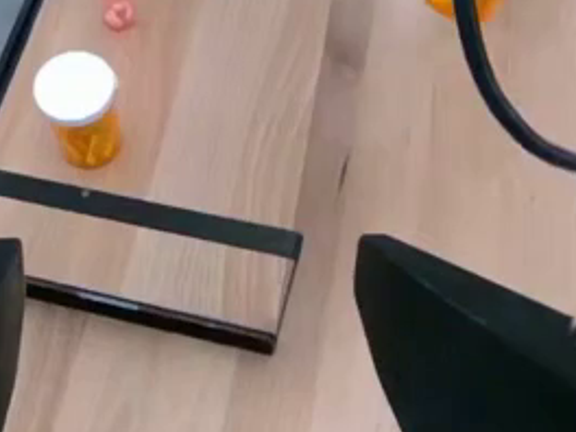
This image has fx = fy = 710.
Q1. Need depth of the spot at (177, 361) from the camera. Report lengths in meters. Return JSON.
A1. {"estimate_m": 0.426}

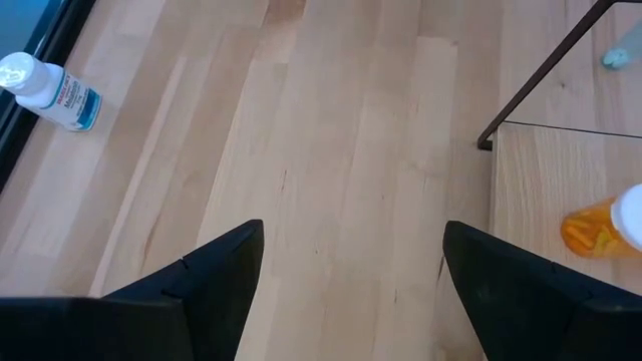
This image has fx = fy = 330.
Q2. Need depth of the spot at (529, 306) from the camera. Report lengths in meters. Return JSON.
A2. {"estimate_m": 0.067}

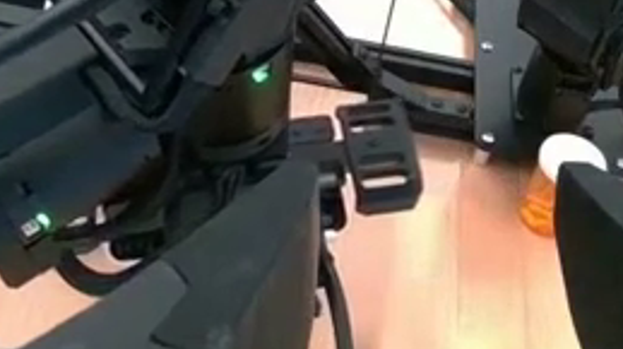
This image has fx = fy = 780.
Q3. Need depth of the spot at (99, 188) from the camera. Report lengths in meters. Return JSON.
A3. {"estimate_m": 0.255}

